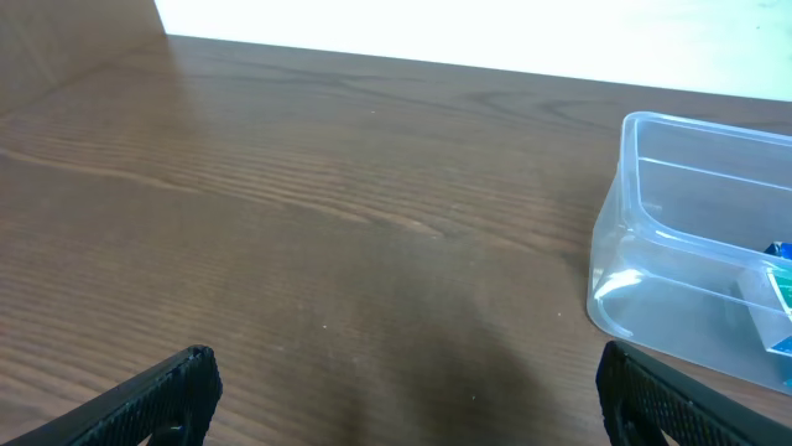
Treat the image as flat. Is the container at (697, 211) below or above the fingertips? In the image, the container at (697, 211) is above the fingertips.
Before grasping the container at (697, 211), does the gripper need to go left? No.
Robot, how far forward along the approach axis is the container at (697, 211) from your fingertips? The fingertips would draw even with the container at (697, 211) after a forward move of 20.9 centimetres.
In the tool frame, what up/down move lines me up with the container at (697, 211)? In the gripper's frame, the vertical correction needed to align with the container at (697, 211) is 5.3 centimetres down.
